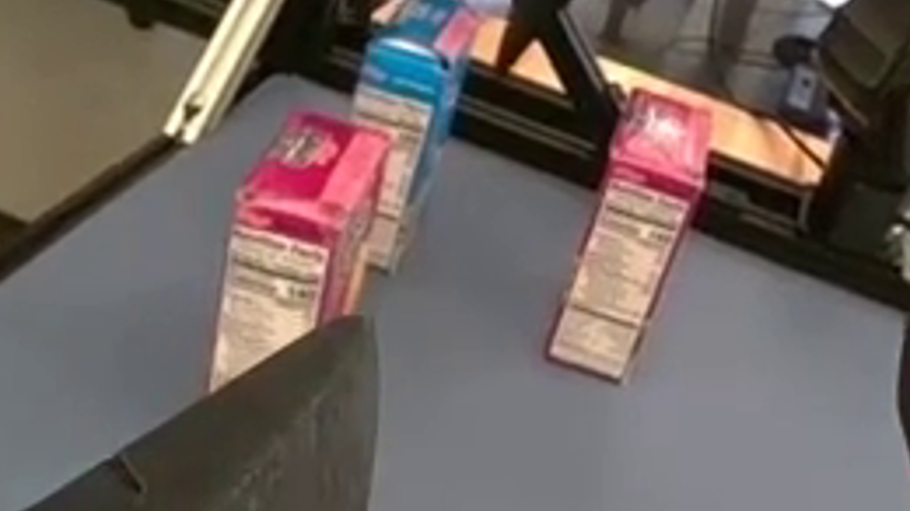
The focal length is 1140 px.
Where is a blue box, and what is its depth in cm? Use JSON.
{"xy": [421, 43], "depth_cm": 52.3}
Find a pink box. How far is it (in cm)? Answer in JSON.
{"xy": [656, 159], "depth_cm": 49.6}
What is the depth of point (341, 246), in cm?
41.4
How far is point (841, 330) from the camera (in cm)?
64.1
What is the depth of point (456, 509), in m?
0.46
